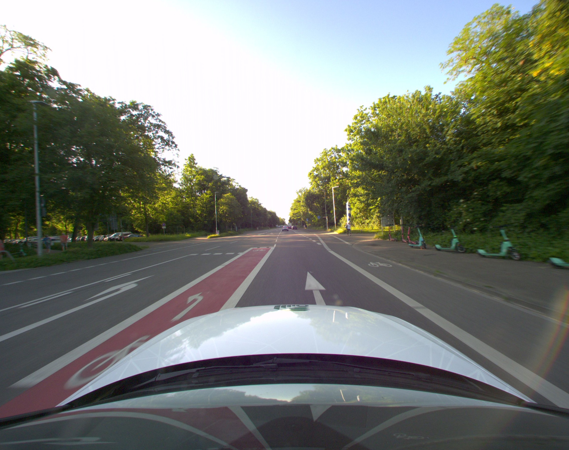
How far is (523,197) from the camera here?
9.09 m

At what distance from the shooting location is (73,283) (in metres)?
6.40

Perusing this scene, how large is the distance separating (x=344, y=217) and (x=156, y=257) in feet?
111

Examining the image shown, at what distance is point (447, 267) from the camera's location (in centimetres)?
663

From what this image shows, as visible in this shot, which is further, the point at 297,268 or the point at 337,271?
the point at 297,268

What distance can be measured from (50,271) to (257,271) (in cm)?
936

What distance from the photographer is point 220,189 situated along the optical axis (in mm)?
61703

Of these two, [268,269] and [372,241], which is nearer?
[268,269]

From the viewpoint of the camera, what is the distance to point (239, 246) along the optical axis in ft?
53.6

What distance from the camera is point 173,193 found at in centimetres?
4374

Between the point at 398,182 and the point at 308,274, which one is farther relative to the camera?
the point at 398,182

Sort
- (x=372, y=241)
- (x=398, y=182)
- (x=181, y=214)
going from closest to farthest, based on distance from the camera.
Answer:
(x=398, y=182)
(x=372, y=241)
(x=181, y=214)

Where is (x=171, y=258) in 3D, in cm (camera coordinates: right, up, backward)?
(-614, -178, -1120)

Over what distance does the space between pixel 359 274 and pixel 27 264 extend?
51.0 feet

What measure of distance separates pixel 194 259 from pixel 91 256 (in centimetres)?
851

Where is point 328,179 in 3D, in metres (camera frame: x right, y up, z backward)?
(9.38, 10.20, -49.99)

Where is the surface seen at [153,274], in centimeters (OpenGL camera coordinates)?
(-455, -168, -718)

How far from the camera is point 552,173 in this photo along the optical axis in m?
7.00

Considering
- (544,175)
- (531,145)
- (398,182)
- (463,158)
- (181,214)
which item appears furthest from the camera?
(181,214)

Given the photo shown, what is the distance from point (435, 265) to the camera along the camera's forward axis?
7028 mm

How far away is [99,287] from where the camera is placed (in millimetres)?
5720

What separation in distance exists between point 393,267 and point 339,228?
29.4m

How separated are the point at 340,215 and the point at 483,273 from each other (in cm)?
3867
